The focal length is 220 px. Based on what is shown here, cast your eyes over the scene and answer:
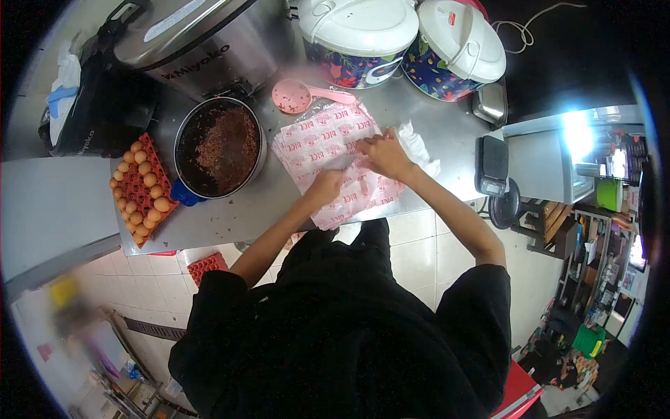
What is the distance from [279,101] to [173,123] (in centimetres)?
35.3

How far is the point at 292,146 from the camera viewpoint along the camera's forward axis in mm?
528

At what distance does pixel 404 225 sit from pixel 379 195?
3.356 feet

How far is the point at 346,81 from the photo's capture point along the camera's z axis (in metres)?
0.448

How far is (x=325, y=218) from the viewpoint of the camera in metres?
0.547

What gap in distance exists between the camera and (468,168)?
1.773ft

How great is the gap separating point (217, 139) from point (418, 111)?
0.563 metres

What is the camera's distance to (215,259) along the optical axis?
1.267 metres

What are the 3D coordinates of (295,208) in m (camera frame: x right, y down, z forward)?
(-0.062, -0.005, 0.426)

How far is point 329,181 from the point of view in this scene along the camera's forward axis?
17.44 inches

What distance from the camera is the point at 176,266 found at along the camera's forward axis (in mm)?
1375

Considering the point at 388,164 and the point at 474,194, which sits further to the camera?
the point at 474,194

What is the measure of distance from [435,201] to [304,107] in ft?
1.269

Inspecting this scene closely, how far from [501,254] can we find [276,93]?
23.61 inches

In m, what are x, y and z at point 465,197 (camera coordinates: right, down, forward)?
(0.419, -0.042, 0.553)

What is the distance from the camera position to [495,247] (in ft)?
0.906

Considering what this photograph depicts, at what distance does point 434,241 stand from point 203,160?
145.9cm

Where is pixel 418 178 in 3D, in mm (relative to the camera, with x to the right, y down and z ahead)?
(168, -60, 369)

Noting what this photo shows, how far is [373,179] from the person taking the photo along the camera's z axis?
50.0 centimetres
